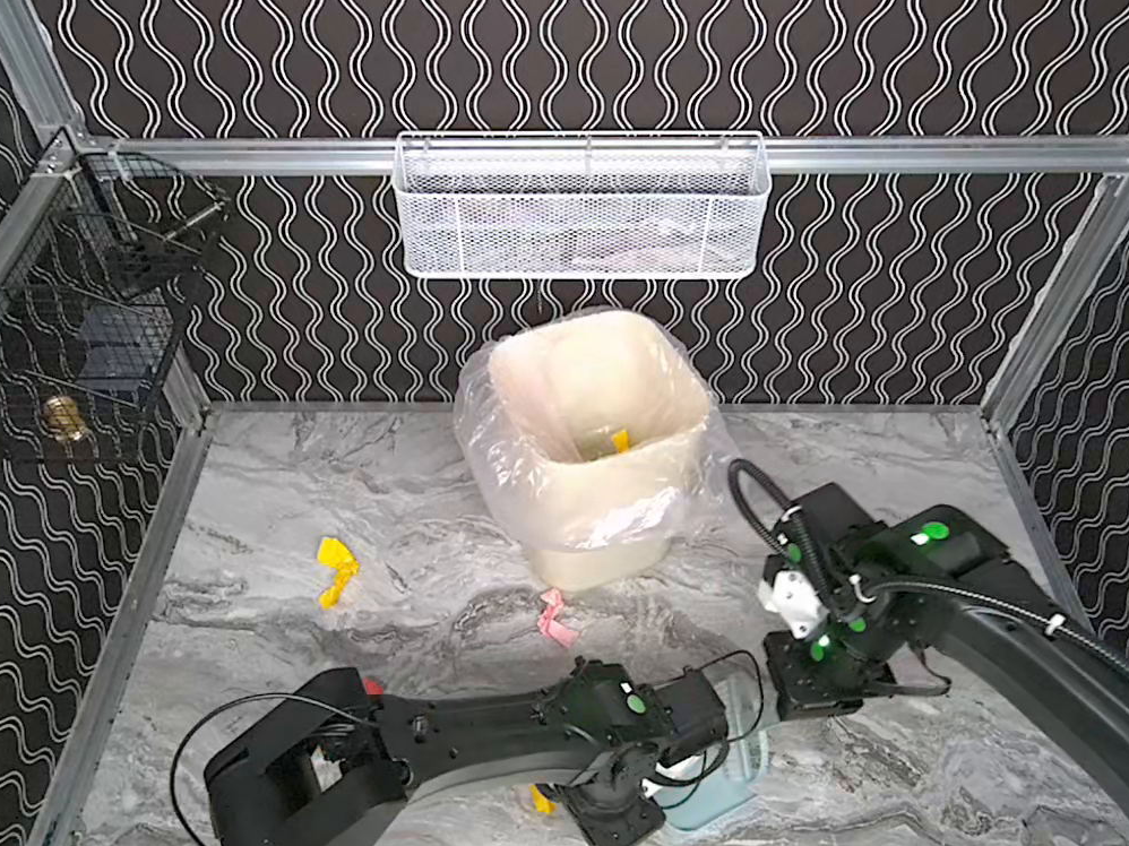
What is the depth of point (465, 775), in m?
0.510
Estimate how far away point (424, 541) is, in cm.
108.0
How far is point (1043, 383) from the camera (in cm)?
117.7
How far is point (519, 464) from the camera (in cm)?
84.1
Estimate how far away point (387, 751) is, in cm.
47.6
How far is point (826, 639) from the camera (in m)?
0.655
